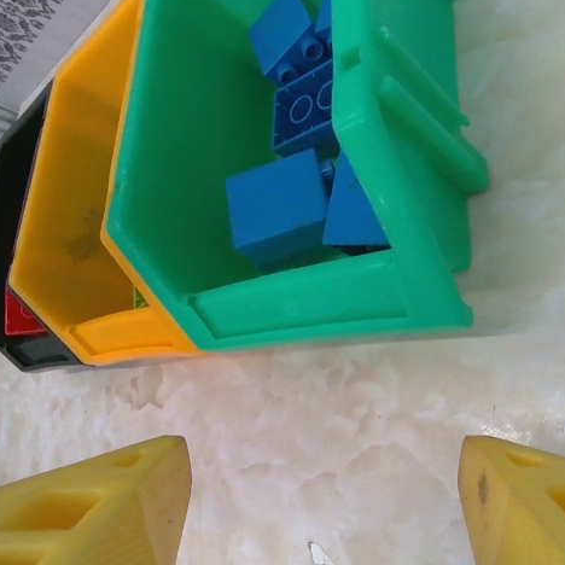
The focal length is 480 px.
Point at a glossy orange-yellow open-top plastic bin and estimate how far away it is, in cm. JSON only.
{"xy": [65, 275], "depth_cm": 27.3}
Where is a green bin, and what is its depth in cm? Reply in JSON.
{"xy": [199, 109], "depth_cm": 21.0}
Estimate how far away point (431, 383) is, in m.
0.17
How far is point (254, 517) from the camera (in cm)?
20.8
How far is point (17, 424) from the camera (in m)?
0.44
